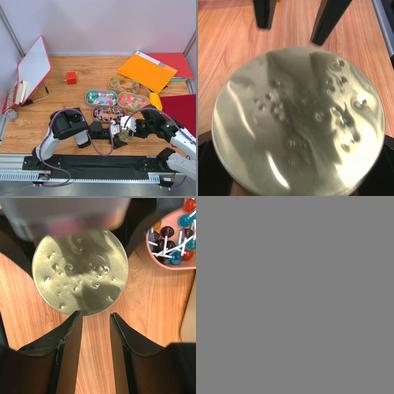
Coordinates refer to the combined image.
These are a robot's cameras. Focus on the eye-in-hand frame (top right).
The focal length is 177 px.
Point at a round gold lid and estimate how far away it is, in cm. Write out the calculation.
Location: (298, 122)
Edge pixels: (211, 121), (384, 121)
Span in pixels = 384 - 211 = 173 px
Real span ~ 7.7 cm
Distance = focal length * real span / span in pixels = 177 * 7.7 / 173 = 7.9 cm
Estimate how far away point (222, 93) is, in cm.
8.4
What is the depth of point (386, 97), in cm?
16.9
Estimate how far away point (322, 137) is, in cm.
7.4
